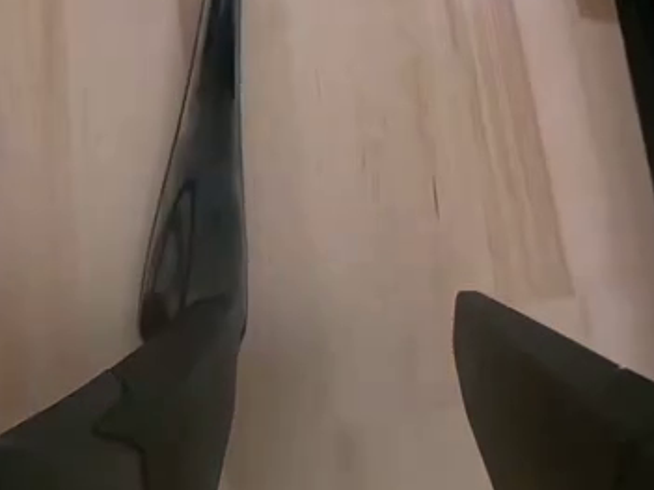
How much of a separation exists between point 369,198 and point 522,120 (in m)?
0.050

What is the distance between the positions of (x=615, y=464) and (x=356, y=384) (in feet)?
0.202

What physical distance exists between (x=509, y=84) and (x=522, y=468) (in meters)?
0.098

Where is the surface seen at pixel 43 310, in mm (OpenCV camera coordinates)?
(-47, 11, 98)

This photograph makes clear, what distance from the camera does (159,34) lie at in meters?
0.112

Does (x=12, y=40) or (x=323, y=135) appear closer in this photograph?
(x=12, y=40)

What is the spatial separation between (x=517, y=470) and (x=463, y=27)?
0.104 meters

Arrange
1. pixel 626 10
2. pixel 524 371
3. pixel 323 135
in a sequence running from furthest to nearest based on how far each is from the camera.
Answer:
1. pixel 626 10
2. pixel 323 135
3. pixel 524 371

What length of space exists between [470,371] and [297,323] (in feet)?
0.111

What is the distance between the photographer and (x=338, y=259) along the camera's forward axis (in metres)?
0.123

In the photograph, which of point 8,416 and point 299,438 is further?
point 299,438

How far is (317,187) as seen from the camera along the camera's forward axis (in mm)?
123

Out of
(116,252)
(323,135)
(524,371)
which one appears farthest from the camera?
(323,135)

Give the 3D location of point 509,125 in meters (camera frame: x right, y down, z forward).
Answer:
(0.045, -0.029, 0.149)

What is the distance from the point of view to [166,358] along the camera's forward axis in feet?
0.251

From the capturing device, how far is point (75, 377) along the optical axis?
0.099 meters

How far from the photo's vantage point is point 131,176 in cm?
10.6

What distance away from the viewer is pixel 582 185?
0.516 ft

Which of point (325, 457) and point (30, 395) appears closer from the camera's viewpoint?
point (30, 395)

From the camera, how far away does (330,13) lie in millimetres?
130

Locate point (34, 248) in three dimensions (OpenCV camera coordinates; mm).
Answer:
(-49, 1, 98)

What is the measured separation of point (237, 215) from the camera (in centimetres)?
10.9
